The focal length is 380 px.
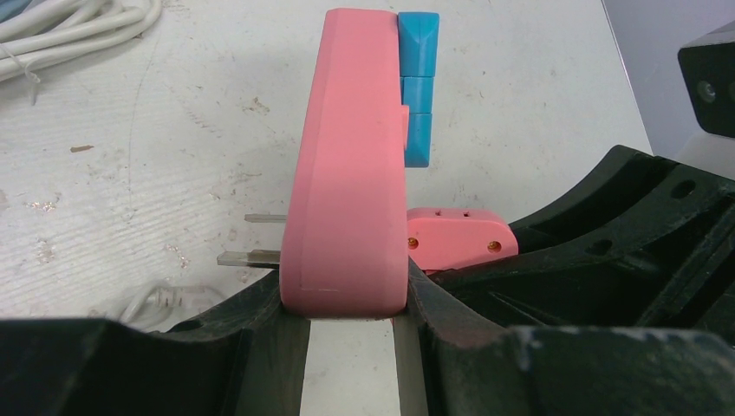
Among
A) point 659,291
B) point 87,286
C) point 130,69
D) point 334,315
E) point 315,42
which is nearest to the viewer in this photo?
point 334,315

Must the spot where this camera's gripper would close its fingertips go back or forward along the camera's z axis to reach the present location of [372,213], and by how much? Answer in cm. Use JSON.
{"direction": "back", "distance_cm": 5.2}

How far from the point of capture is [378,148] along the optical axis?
10.7 centimetres

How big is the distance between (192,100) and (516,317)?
0.27 m

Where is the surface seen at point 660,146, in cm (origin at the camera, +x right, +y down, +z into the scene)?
(50.5, -11.4, 63.3)

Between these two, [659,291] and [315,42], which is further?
[315,42]

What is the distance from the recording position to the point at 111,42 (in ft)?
0.82

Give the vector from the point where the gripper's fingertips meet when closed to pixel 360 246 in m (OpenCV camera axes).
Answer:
(0.004, -0.008, -0.055)

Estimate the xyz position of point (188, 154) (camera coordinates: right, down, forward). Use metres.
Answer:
(-0.131, -0.043, 0.277)

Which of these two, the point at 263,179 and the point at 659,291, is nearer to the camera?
the point at 659,291

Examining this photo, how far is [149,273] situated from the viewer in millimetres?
256

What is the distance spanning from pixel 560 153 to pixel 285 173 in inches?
14.41

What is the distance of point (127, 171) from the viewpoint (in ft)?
0.84

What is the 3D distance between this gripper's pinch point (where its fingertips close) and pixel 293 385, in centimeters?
5.4

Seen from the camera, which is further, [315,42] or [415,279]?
[315,42]

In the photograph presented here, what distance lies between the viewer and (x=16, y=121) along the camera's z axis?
0.764ft

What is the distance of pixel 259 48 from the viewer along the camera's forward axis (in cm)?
31.3

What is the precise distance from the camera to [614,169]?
0.549 feet

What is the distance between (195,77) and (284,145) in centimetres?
8.3

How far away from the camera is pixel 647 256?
5.26 inches

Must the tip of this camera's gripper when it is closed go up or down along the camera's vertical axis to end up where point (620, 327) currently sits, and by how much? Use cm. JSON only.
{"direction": "down", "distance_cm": 2.7}

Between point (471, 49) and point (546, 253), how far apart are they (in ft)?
1.15

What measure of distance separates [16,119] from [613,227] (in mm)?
333

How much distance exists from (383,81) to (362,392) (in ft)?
0.90

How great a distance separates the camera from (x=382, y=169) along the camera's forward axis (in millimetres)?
103

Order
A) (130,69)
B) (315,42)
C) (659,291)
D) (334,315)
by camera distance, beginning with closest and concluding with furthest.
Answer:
1. (334,315)
2. (659,291)
3. (130,69)
4. (315,42)

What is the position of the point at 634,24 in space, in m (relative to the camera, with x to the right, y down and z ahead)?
(0.445, -0.312, 0.614)
